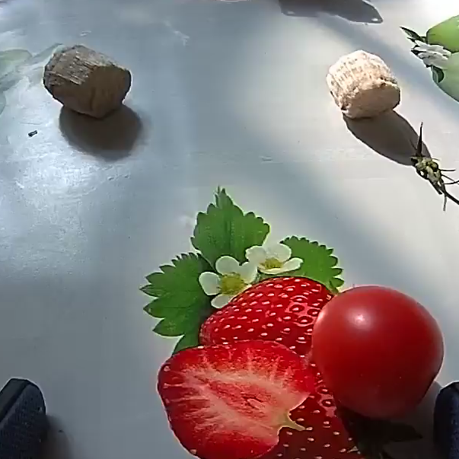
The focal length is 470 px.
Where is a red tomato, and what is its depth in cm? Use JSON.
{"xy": [375, 343], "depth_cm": 9.6}
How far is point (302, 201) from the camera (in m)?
0.15
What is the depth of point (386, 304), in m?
0.10
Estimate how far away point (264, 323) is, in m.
0.13
